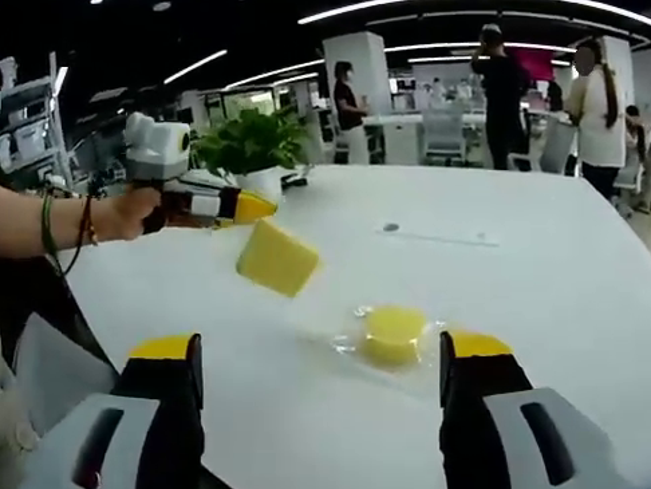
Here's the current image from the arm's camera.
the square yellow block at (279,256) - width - 8 centimeters
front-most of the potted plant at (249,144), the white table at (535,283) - the white table
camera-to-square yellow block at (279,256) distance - 32 centimeters
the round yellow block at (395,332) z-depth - 31 centimeters
